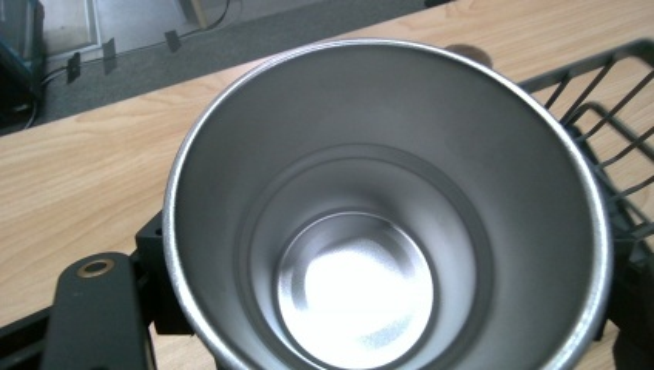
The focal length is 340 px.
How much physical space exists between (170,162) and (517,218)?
249 mm

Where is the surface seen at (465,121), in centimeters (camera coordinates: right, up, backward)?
(3.2, 1.5, -7.8)

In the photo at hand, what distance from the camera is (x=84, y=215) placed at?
238 millimetres

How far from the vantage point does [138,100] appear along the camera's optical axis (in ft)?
0.97

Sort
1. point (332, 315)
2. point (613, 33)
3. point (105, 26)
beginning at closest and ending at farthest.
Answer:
1. point (332, 315)
2. point (613, 33)
3. point (105, 26)

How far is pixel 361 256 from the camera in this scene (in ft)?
0.37

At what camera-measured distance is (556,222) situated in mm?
63

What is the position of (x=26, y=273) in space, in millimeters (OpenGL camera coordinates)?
(-196, -58, -217)

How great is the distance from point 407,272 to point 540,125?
0.06 metres

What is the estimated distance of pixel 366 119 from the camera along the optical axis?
8.7 centimetres

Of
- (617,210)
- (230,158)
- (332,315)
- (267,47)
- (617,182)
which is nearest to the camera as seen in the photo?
(230,158)

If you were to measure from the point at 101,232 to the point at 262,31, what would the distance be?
52.18 inches

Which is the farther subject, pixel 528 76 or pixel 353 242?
pixel 528 76

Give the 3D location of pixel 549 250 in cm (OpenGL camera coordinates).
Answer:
(4.2, -1.2, -6.3)

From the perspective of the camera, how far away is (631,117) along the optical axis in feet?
0.88

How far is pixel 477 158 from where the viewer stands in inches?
3.14

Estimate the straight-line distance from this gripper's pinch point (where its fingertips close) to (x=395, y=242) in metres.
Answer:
0.02

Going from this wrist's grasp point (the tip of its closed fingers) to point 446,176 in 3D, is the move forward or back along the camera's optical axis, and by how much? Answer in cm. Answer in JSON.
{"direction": "back", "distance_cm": 2.2}

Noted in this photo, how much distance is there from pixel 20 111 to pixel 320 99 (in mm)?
1487

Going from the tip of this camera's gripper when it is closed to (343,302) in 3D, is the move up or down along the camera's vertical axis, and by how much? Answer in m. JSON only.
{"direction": "down", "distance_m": 0.036}

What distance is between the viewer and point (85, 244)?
226 millimetres

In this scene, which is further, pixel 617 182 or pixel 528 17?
pixel 528 17

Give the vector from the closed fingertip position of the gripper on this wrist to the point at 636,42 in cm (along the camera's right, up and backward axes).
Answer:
(13.9, 7.1, -4.9)

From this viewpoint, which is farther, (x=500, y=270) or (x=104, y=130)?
(x=104, y=130)

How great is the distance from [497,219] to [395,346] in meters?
0.05

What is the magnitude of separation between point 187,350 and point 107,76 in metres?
1.41

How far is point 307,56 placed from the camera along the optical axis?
0.231ft
